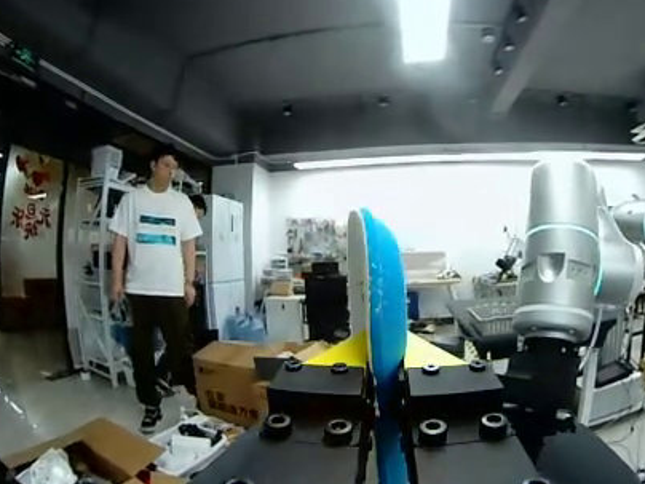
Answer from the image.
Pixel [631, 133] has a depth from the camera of 3.418 m.
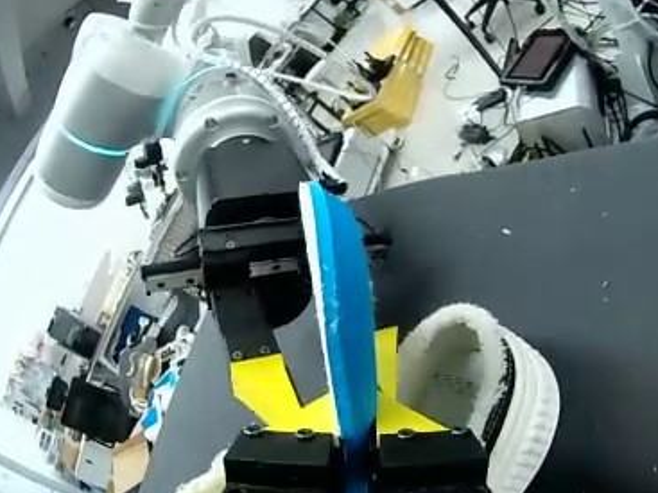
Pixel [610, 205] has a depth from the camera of 0.158 m.
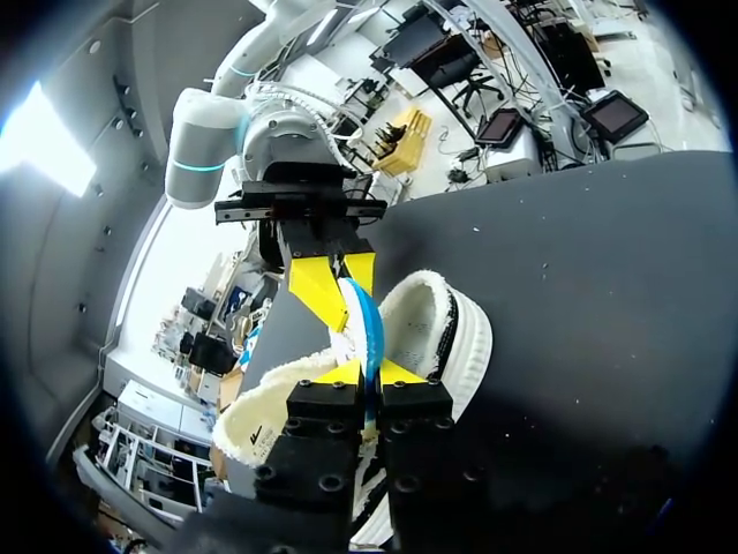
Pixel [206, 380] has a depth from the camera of 2.825 m.
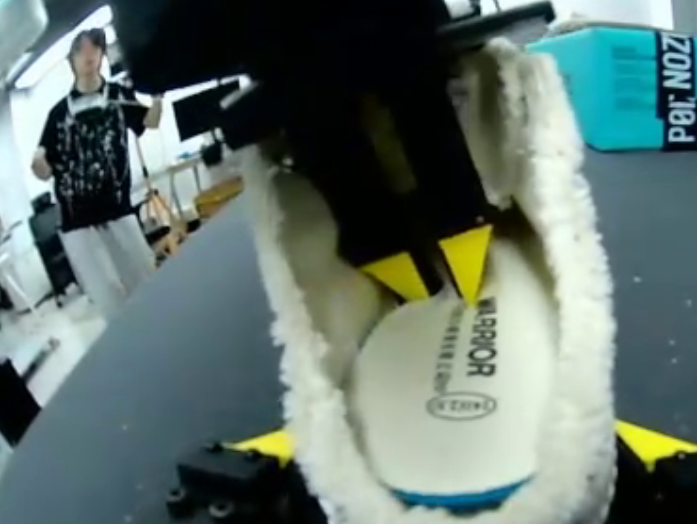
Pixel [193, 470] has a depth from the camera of 0.073 m.
